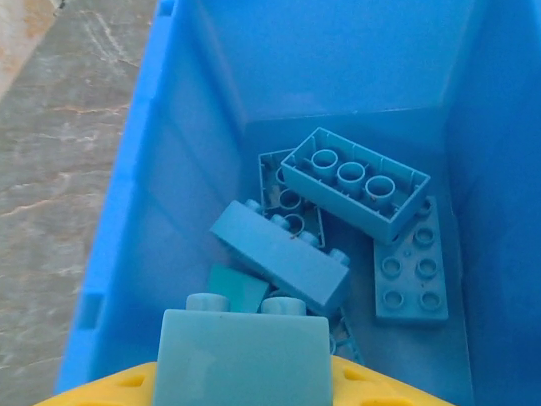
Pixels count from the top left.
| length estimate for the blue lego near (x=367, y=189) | 65 millimetres |
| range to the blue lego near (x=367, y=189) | 180 millimetres |
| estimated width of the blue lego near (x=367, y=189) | 36 millimetres |
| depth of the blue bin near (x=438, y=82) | 223 millimetres |
